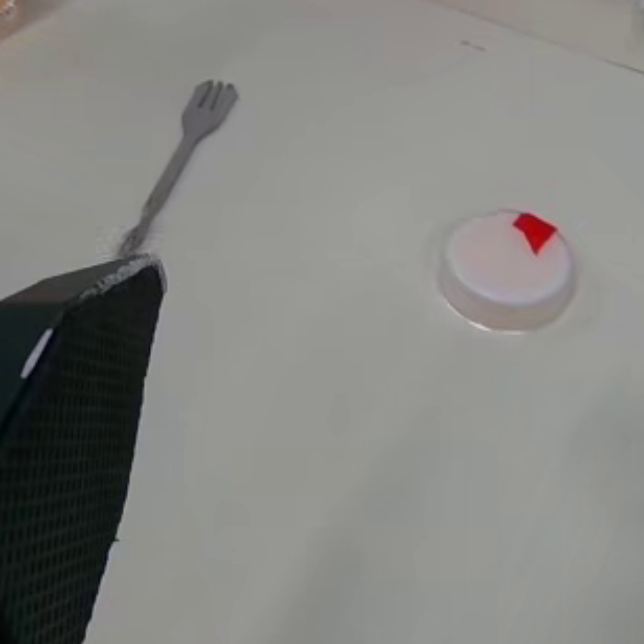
The distance from the camera to the white cap comes out to 9 inches.
